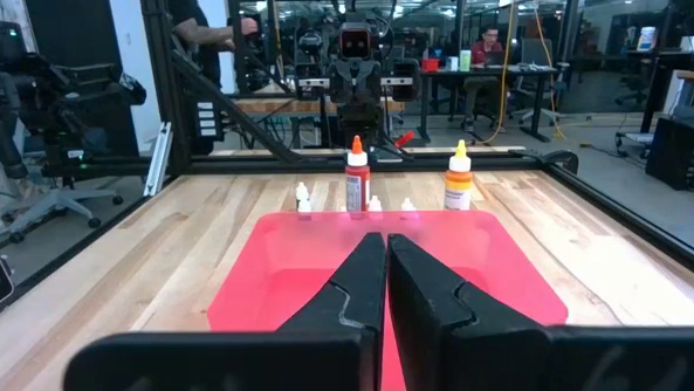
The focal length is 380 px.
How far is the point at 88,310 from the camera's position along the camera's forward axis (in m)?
0.38

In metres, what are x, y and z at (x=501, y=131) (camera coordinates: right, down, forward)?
(1.786, -0.738, 4.339)

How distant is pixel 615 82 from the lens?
409.5cm

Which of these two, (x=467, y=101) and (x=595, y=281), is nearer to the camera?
(x=595, y=281)

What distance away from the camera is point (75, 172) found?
80.9 cm

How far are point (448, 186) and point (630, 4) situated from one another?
4444 mm

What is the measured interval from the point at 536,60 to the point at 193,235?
4259mm

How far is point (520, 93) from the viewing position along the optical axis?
421.1cm

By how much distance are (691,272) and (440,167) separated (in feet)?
1.38

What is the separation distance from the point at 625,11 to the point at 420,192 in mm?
4345

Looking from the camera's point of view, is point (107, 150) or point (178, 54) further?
point (107, 150)

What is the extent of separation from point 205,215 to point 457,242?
1.207ft

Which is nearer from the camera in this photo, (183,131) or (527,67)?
(183,131)

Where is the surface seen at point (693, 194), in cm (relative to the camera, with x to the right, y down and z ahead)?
(243.1, -0.3, 258.8)

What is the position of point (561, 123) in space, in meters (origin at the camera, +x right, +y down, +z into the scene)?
(2.580, -0.867, 4.489)

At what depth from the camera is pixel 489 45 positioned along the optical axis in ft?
12.12

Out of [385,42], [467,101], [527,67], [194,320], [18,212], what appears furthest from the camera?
[467,101]

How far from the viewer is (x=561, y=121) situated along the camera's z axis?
452.3cm

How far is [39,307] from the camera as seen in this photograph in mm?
384

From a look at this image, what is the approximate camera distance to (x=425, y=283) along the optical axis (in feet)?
0.24

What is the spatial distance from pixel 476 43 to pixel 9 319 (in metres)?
4.07

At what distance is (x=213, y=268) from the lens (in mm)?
440

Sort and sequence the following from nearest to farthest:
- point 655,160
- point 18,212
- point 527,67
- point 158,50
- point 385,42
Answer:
1. point 385,42
2. point 158,50
3. point 18,212
4. point 655,160
5. point 527,67
